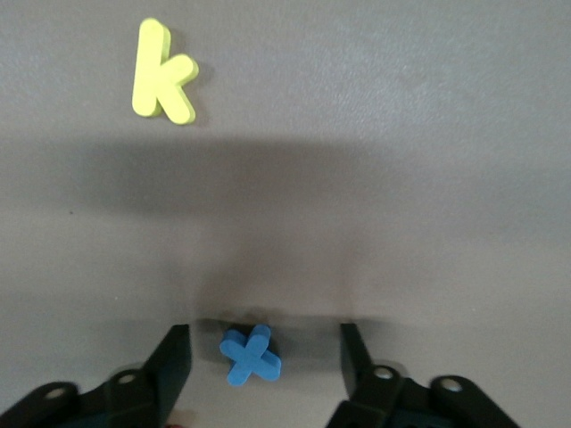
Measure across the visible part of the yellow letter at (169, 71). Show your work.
Actual size ≈ 2.1 cm
Edge pixels: (136, 68), (196, 74)
Apparent size = √((196 − 136)² + (74 − 68)²) = 60 px
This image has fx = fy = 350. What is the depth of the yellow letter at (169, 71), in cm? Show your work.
Depth = focal length × actual size ÷ apparent size = 350 × 2.1 ÷ 60 = 12.2 cm
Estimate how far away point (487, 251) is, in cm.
14.2
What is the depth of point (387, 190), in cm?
13.8
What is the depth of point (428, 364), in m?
0.155
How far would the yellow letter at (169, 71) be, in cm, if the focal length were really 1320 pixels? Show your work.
Depth = focal length × actual size ÷ apparent size = 1320 × 2.1 ÷ 60 = 46.2 cm
